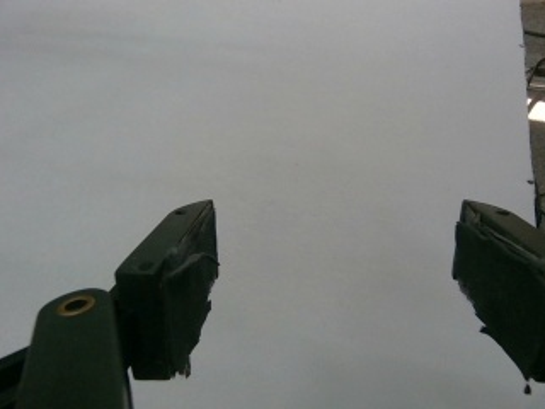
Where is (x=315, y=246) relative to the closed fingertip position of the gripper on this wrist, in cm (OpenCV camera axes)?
(0.4, 1.5, 7.8)

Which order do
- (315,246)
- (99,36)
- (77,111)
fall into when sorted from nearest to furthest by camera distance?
(315,246) → (77,111) → (99,36)

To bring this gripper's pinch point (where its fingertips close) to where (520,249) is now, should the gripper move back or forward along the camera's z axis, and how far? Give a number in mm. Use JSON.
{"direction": "back", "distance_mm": 39}

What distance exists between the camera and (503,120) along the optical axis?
0.720 ft

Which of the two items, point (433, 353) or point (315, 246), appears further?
point (315, 246)

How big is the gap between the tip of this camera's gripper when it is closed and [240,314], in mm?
84

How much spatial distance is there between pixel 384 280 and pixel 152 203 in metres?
0.14

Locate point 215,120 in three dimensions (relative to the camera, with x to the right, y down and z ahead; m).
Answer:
(-0.037, -0.056, 0.250)

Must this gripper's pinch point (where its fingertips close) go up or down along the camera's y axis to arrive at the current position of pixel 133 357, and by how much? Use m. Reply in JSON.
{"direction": "down", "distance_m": 0.023}

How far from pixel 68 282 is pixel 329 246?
0.439 feet

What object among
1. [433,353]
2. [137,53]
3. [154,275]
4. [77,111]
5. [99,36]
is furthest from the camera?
[99,36]

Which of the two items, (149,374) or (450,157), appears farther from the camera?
(450,157)

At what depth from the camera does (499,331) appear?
0.257ft

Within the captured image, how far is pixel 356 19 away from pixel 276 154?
0.506ft

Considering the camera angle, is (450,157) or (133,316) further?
(450,157)

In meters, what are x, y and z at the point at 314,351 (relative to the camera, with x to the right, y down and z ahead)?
(0.019, 0.065, 0.161)

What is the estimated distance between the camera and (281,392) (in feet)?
0.50

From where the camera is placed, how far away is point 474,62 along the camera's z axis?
0.827ft

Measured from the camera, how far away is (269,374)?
0.16m

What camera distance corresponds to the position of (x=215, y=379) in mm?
161

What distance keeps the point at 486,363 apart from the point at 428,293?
0.04 m

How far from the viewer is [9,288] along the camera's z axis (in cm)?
19.9

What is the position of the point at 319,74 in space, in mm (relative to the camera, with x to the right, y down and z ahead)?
(34, -94, 264)

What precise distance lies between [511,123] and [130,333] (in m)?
0.24

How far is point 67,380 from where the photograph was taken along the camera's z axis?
54mm

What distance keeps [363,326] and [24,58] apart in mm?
337

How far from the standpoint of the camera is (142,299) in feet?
0.23
